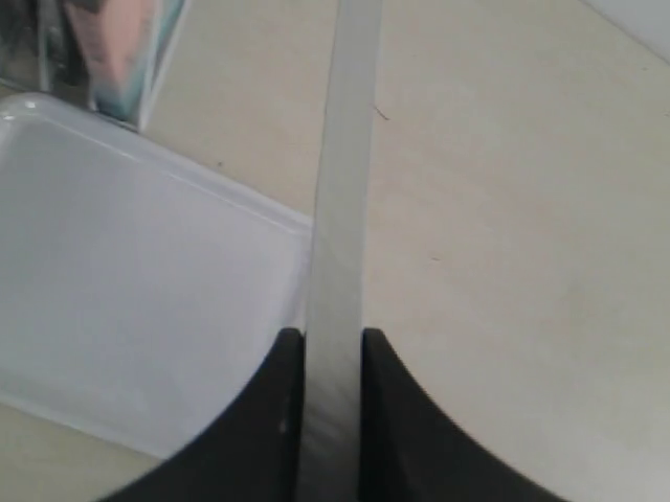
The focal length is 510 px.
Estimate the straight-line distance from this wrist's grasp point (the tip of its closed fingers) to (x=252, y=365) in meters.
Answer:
0.277

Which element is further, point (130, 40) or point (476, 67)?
point (476, 67)

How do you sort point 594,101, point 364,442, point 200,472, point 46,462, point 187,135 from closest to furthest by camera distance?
point 200,472, point 364,442, point 46,462, point 187,135, point 594,101

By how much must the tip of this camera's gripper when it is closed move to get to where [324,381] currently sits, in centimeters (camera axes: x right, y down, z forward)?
(-0.1, -0.4, -2.5)

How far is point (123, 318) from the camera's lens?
0.361 meters

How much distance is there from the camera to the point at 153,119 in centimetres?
39.0

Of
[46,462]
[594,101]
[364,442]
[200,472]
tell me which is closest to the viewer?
[200,472]

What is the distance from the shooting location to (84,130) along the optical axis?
37.1 centimetres

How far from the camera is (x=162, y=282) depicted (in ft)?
1.221

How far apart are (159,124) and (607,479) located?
1.587 ft

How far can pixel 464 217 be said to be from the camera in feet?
1.508

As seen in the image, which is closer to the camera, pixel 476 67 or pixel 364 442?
pixel 364 442

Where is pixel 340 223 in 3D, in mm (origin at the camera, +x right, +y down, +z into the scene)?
(1, -1, 103)

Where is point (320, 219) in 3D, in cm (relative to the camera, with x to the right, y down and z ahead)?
(-0.2, -0.2, 10.3)

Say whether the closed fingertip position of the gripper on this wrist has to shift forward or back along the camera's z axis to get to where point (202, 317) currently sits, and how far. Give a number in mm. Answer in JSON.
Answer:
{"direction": "forward", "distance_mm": 257}

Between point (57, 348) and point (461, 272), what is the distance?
31.5 centimetres

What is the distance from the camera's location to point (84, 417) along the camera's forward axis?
1.131 feet

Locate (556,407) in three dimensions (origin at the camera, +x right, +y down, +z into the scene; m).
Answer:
(0.195, 0.156, 0.456)

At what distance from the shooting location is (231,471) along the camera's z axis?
0.064m

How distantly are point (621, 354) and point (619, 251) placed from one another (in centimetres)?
9.7

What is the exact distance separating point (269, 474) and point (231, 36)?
408 millimetres

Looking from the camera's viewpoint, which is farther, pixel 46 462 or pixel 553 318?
pixel 553 318

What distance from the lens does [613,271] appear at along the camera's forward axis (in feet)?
1.639

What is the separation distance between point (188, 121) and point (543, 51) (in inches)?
13.96

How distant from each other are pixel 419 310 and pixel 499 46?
0.884 ft

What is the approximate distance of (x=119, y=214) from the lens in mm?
371

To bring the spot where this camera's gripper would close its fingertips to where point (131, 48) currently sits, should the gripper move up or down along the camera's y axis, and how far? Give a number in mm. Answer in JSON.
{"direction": "up", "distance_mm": 142}
